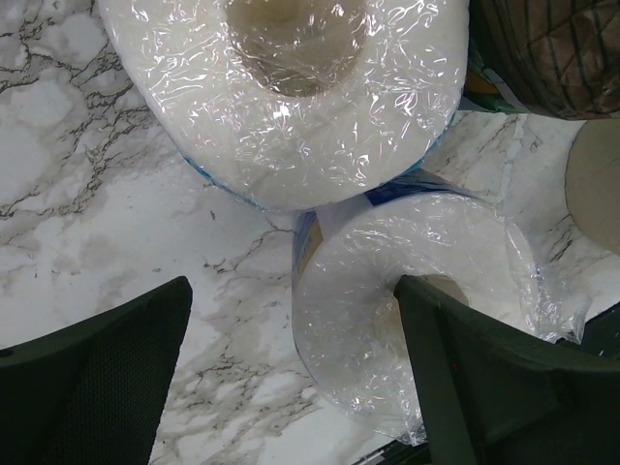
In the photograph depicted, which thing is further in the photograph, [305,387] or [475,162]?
[305,387]

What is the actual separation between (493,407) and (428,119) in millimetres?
82

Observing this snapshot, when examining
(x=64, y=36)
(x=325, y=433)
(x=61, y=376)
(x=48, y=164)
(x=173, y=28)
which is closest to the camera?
(x=61, y=376)

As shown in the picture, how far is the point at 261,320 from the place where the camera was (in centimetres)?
27.0

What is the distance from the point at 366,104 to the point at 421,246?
56mm

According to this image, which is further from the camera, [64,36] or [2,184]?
[2,184]

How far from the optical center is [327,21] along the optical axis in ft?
0.348

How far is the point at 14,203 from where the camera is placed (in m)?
0.231

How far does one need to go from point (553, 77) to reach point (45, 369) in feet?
0.428

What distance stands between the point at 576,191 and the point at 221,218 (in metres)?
0.225

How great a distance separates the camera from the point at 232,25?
0.344 ft

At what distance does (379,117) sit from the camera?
116 millimetres

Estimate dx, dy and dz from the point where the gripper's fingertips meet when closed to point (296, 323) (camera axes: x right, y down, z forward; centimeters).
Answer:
(0.1, 1.5, 0.1)

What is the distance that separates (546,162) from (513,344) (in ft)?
0.665

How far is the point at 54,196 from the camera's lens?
23.1 centimetres

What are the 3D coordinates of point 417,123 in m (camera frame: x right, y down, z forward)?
(0.032, -0.035, 0.118)

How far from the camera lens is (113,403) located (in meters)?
0.090

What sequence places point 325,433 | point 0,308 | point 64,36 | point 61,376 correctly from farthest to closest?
1. point 325,433
2. point 0,308
3. point 64,36
4. point 61,376

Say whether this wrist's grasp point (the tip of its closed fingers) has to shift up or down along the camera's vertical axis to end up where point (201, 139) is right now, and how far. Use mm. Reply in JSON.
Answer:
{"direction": "up", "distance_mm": 49}

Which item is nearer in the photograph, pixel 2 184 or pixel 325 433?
pixel 2 184

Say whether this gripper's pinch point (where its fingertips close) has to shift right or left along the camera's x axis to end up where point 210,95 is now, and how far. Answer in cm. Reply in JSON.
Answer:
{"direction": "left", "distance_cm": 2.3}

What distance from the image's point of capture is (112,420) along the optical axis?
90 mm

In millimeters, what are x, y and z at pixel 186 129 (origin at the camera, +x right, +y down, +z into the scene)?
(-39, -33, 115)

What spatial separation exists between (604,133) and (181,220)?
25.6 centimetres

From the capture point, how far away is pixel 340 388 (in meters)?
0.158

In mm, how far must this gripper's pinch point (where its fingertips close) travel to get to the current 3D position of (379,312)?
35

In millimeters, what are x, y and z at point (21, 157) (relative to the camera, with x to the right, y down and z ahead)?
(-172, -47, 221)
